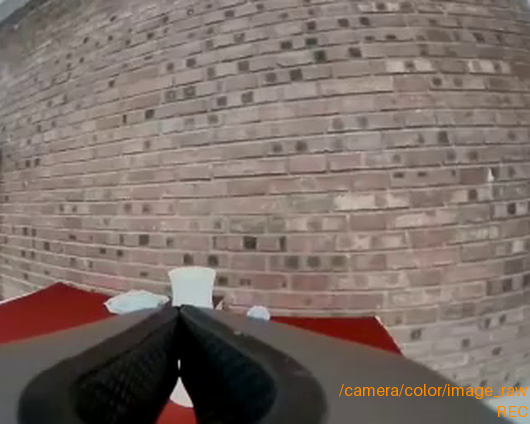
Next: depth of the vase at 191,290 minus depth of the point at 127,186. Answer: -43.8 cm
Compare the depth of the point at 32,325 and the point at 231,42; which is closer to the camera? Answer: The point at 32,325
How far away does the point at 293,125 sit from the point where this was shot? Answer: 79.0 cm
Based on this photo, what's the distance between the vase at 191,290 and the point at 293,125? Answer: 59.7 cm
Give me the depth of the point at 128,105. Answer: 82.1 cm
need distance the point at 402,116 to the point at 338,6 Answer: 43.7 cm
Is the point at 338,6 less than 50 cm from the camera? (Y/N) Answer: N
